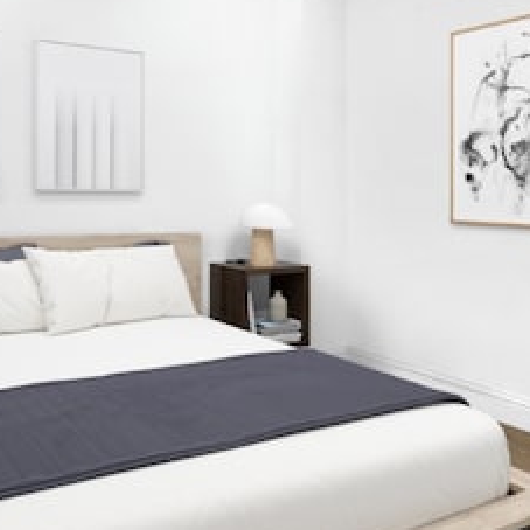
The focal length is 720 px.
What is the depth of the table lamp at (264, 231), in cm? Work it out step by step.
Endpoints: (267, 202), (267, 267)
True span ≈ 37.5 cm
Span in the image = 267 - 202 = 65 px
Distance from the camera = focal length * true span / span in the image = 720 * 37.5 / 65 = 415.4 cm
